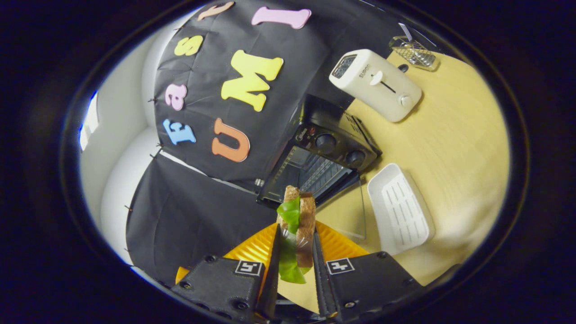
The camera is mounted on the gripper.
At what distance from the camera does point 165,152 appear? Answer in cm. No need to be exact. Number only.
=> 96
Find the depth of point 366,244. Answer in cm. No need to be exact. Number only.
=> 20
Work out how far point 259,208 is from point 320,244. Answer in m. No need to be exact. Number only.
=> 1.18
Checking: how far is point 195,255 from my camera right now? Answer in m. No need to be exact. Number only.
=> 0.81
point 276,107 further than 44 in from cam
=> Nope.
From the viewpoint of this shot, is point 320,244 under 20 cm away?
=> Yep.
